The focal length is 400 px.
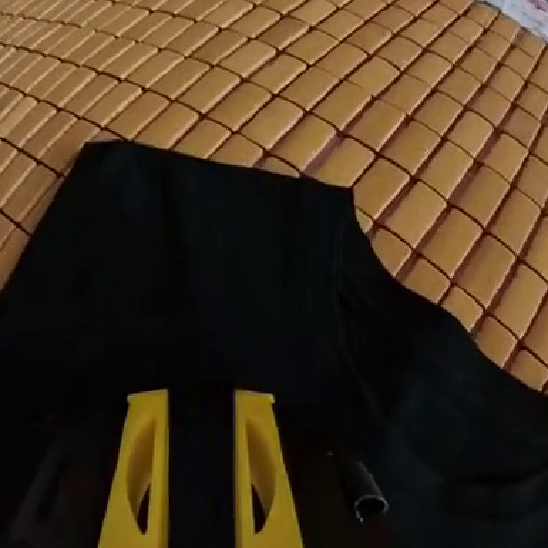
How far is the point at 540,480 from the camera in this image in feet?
0.501

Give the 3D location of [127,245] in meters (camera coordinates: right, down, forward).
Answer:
(-0.071, -0.016, 0.192)

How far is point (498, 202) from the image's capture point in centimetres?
21.0

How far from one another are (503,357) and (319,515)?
14.8cm

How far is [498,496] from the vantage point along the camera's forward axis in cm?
15.1

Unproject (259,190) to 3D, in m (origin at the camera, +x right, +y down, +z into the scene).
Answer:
(-0.006, -0.042, 0.201)

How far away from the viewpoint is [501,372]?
168 mm

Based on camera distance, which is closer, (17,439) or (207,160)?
(17,439)

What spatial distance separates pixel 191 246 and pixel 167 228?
16 millimetres

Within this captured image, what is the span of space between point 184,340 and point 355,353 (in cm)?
7.7

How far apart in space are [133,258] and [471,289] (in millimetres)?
165

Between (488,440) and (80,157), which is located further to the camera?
(80,157)

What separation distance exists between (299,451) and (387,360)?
0.309ft

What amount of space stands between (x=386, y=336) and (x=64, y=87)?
25.9 cm

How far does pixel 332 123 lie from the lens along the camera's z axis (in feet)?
0.744

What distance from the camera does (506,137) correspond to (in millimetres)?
230

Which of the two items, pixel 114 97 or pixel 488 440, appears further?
pixel 114 97

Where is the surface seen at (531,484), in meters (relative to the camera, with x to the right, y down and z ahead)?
(0.127, 0.087, 0.152)

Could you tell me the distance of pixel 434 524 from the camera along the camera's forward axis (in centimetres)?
14.7

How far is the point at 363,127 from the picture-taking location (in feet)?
0.741

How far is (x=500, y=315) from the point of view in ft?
0.606
